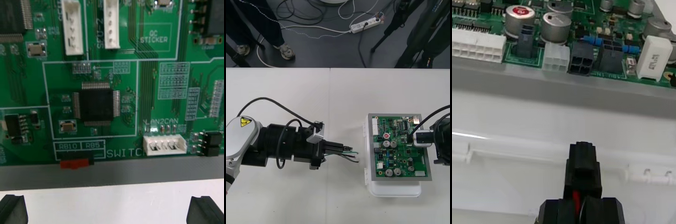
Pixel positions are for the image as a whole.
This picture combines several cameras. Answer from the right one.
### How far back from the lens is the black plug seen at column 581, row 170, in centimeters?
11.6 centimeters

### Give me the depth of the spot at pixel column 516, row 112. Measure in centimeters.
19.0 centimeters

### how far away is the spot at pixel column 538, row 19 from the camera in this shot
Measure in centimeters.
22.1 centimeters

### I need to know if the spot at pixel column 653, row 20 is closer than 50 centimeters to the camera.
yes

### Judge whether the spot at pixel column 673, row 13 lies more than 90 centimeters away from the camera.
no

